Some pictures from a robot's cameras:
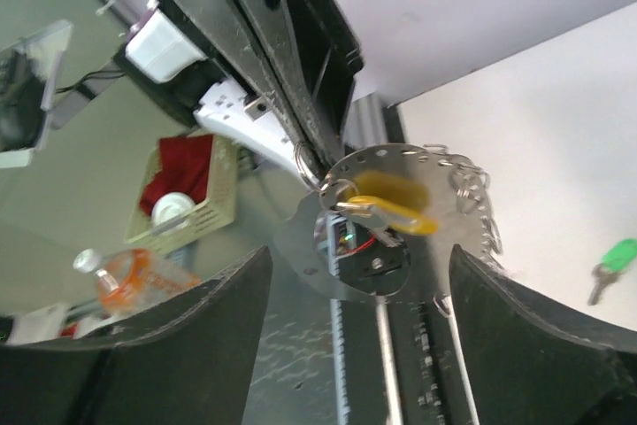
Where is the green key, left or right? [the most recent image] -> right
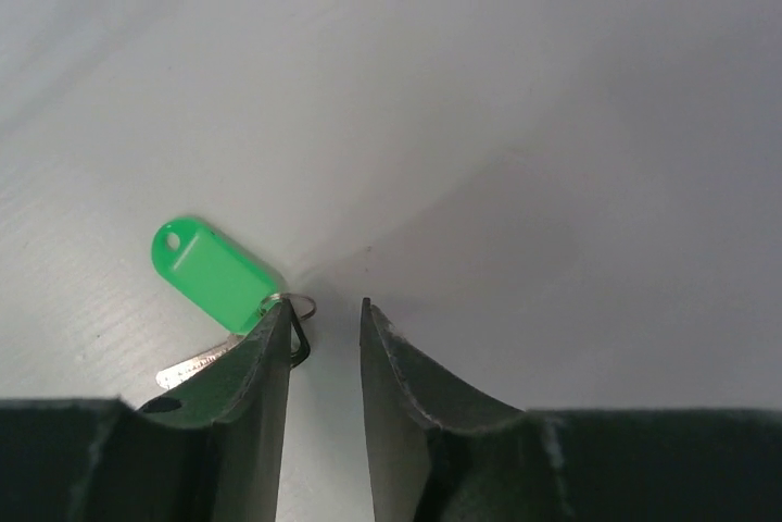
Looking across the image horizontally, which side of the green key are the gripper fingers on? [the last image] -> right
